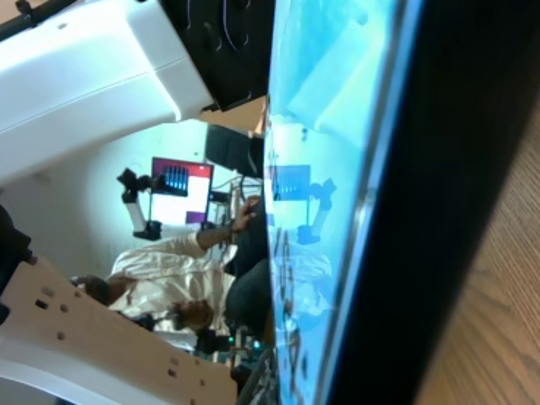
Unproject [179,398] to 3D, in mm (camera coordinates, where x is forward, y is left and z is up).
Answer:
(356, 65, -144)

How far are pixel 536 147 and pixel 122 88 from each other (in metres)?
0.23

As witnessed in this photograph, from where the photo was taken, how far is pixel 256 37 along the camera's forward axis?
186mm

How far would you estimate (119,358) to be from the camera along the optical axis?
337mm

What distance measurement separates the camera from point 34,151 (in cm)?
22.7

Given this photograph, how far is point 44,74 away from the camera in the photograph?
0.21 metres

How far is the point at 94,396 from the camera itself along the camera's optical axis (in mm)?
337

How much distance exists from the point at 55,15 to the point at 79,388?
0.784ft

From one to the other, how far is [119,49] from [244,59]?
0.05 metres

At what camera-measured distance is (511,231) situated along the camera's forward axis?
0.925 feet

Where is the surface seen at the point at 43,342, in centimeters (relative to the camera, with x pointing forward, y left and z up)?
(30.8, 13.9, -8.7)

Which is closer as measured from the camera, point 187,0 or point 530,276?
point 187,0

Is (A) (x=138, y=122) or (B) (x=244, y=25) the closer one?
(B) (x=244, y=25)

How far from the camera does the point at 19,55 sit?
20.4 cm

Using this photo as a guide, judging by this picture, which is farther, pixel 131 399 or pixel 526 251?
pixel 131 399

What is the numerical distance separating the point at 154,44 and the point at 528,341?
245 mm

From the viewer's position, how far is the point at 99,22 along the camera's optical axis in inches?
7.70
